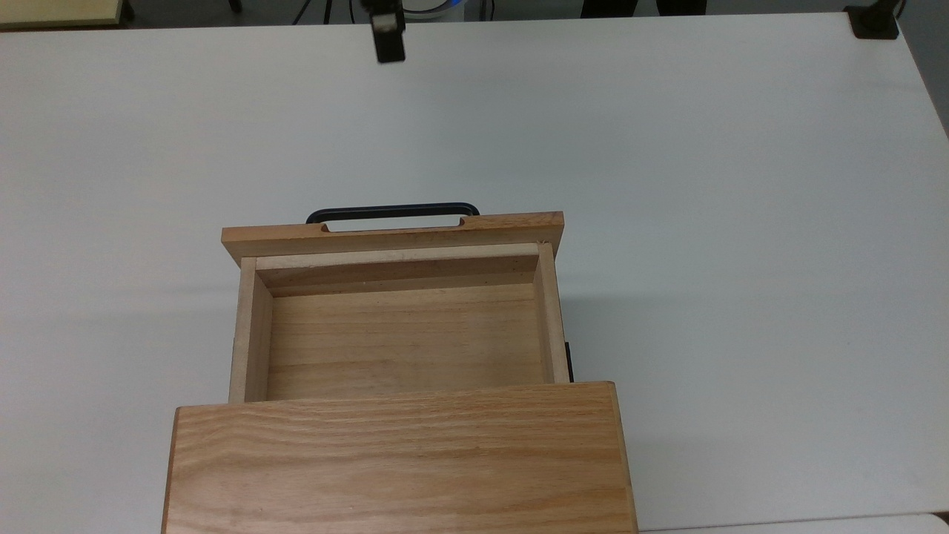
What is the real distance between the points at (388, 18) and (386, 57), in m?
0.03
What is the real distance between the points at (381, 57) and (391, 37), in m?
0.02
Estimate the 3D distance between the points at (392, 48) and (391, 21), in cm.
1.9
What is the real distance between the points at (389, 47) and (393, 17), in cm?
2.1
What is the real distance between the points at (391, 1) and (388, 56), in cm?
4.7
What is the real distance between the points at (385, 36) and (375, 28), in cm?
0.9
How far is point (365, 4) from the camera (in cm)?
45.5
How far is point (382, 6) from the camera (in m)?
0.46
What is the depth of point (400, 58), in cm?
50.2
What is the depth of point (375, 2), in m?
0.46
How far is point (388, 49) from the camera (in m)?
0.49
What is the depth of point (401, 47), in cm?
49.7
